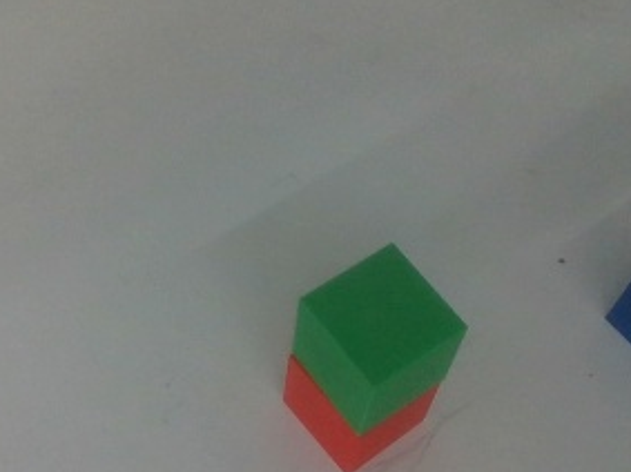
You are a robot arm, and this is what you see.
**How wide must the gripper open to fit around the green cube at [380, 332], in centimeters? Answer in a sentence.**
I'd put it at 6.1 cm.

